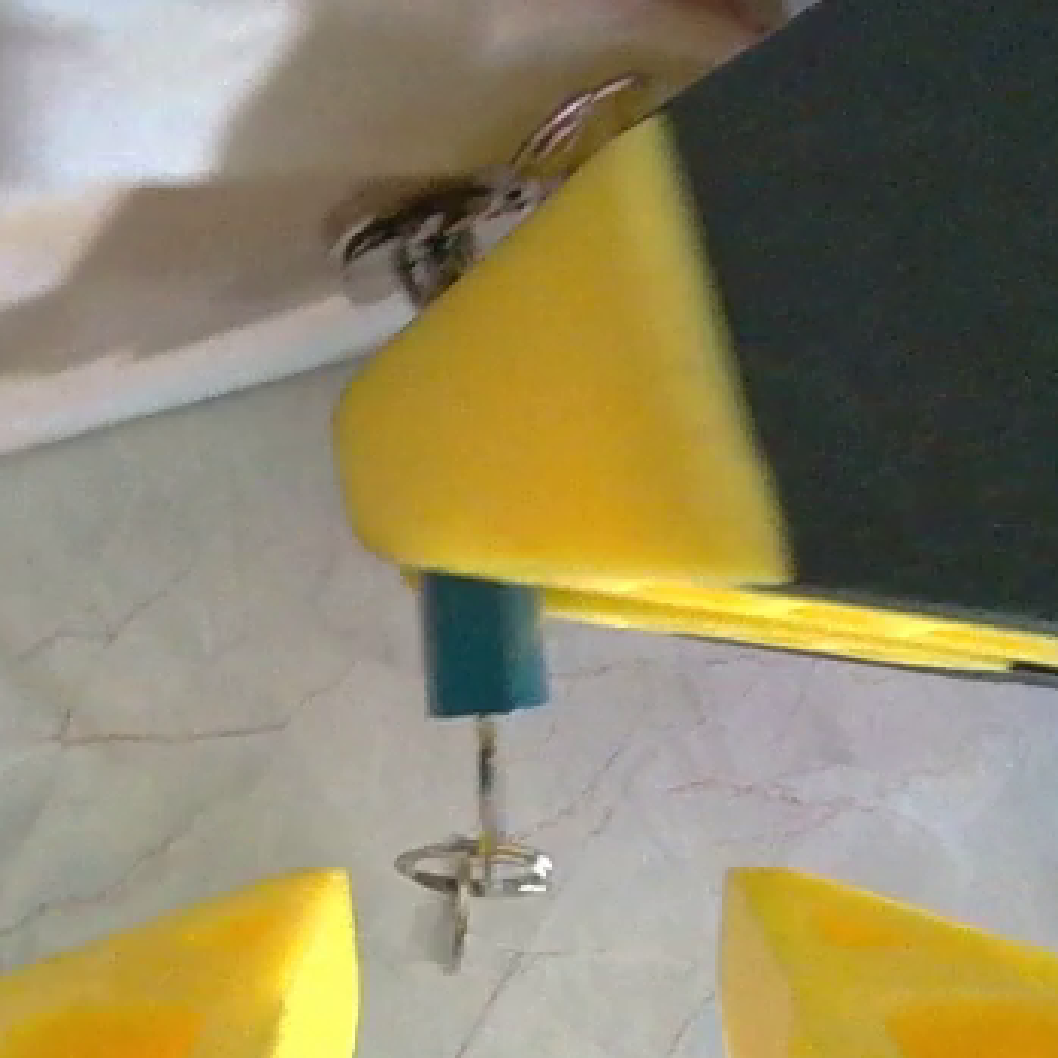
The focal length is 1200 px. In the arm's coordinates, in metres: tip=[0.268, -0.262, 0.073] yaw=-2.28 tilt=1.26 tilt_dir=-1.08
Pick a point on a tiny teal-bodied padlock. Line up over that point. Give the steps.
Tiny teal-bodied padlock: pixel (477, 650)
Going straight down, the gripper lands at: (124, 1042)
Gap right in the picture ≈ -0.008 m (as if seen from straight overhead; perspective puts the point's pixel right of the landing spot)
Gap up in the picture ≈ 0.022 m
Picture right, in the arm's axes = (cos(yaw), sin(yaw)) = (cos(-2.28), sin(-2.28)) = (-0.651, -0.759)
Picture up, in the arm's axes = (-sin(yaw), cos(yaw)) = (0.759, -0.651)
Move = gap right * picture right + gap up * picture up = -0.008 * (-0.651, -0.759) + 0.022 * (0.759, -0.651) = (0.022, -0.008) m
New position = tip + move = (0.268, -0.262) + (0.022, -0.008) = (0.290, -0.270) m
Distance to move = sqrt(0.022^2 + (-0.008)^2) = 0.023 m
Lined up already (within 0.02 m)? 0.023 >= 0.02, so no
